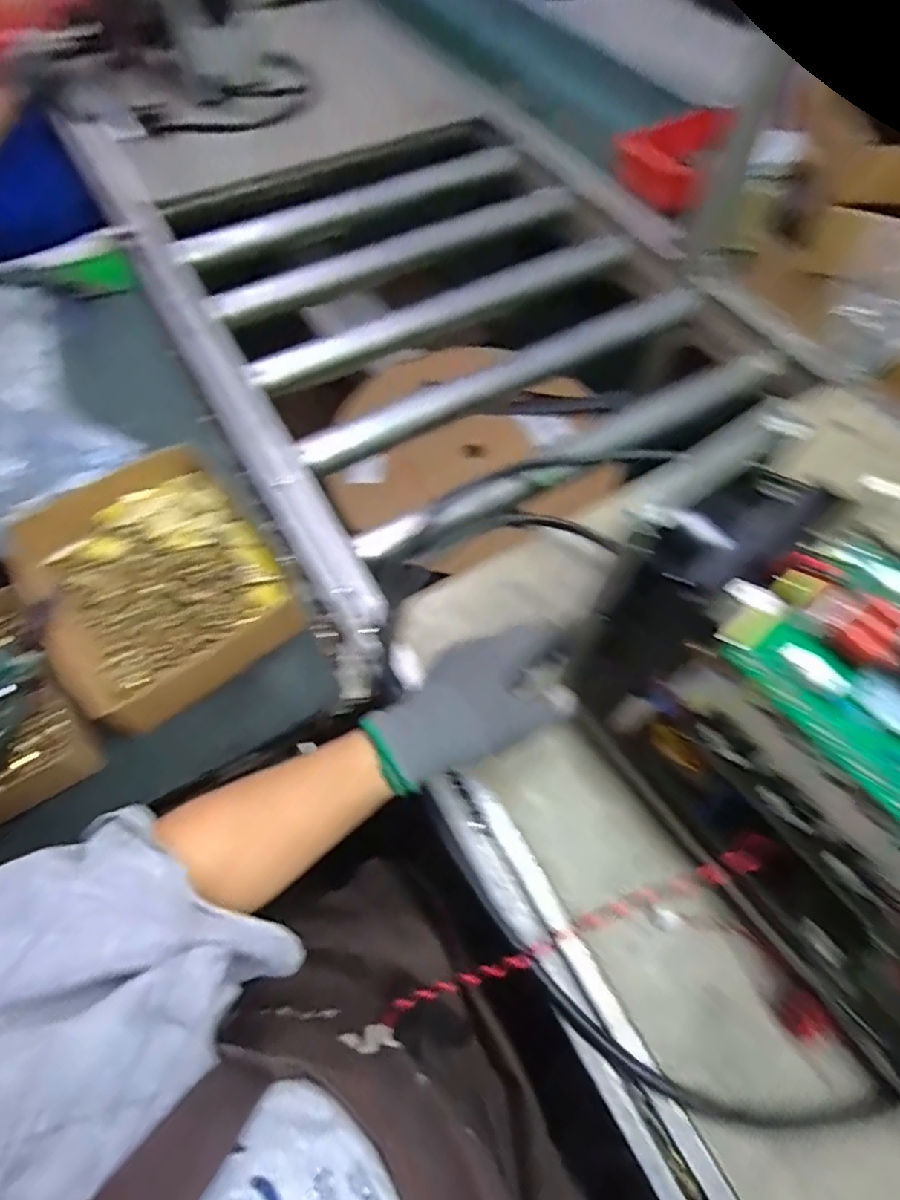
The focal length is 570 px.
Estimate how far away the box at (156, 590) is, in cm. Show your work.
Edges: (81, 486), (209, 695)
Physical span ~ 21.0 cm
Span in pixels = sqrt((209 - 81)**2 + (695 - 486)**2) = 245 px
Distance = focal length * physical span / span in pixels = 570 * 21.0 / 245 = 48.9 cm
